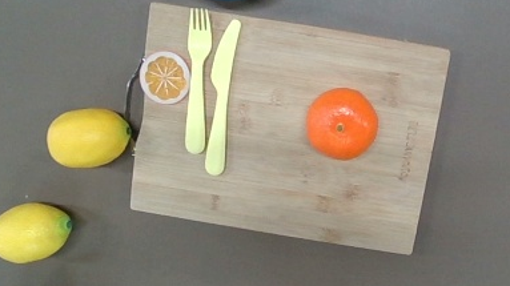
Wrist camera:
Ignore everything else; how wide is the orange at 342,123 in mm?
About 71 mm
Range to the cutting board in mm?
About 583 mm
